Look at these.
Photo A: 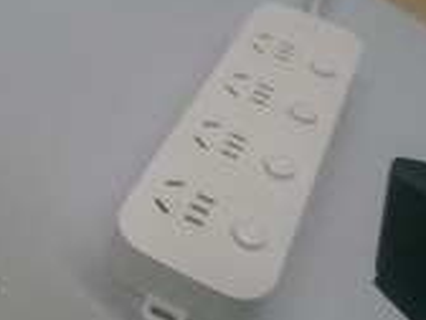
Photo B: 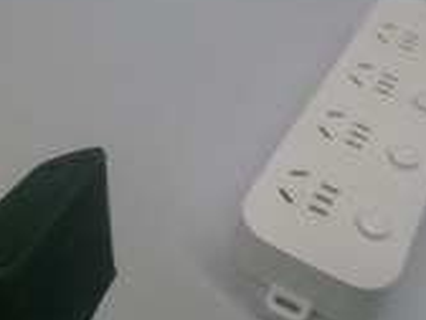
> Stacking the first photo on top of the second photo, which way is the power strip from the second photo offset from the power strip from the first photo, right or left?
Right
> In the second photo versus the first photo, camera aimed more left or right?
Left
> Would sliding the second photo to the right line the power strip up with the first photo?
No
